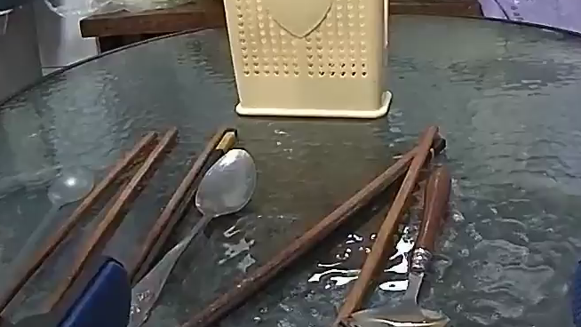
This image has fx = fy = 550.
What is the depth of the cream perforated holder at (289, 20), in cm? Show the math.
Physical size ≈ 13.4 cm
Endpoints: (227, 22), (386, 19)
Size in the image = √((386 - 227)² + (22 - 19)²) = 159 px
Distance = focal length × physical size / size in the image = 550 × 13.4 / 159 = 46.4 cm
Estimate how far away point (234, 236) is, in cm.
30.1
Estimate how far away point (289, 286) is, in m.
0.26
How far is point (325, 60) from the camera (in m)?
0.45
